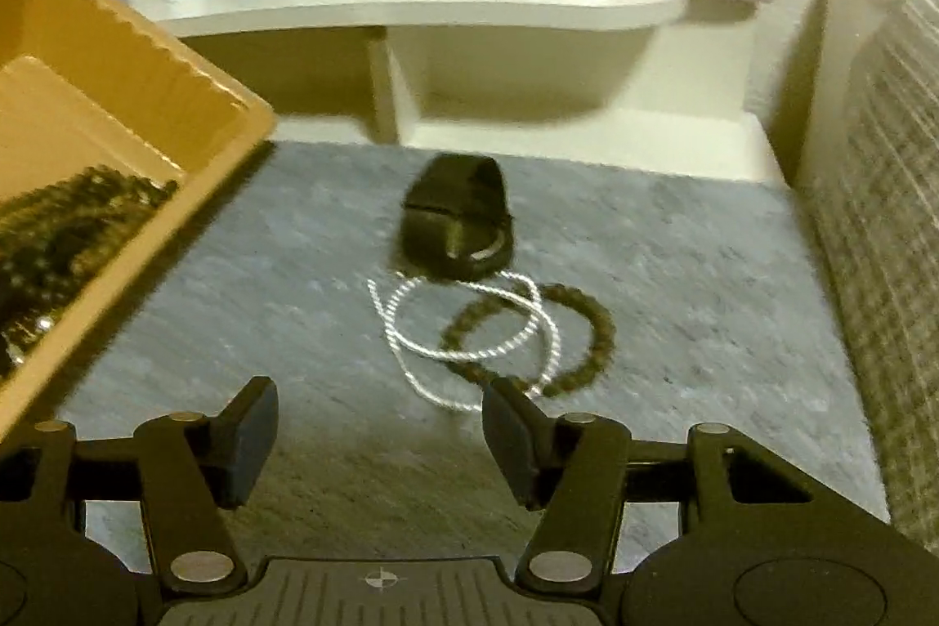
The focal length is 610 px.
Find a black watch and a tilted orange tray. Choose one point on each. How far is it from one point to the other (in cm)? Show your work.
Black watch: pixel (455, 218), depth: about 25.0 cm
Tilted orange tray: pixel (72, 38), depth: about 35.6 cm
Difference in the image plane: about 26.9 cm
Depth difference = 35.6 - 25.0 = 10.6 cm
Total distance = sqrt(difference in the image plane^2 + depth difference^2) = sqrt(26.9^2 + 10.6^2) = 28.9 cm
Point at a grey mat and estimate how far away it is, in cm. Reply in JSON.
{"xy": [667, 251], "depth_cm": 27.2}
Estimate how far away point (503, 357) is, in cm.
23.7
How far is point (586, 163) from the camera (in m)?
0.334
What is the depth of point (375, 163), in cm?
35.8
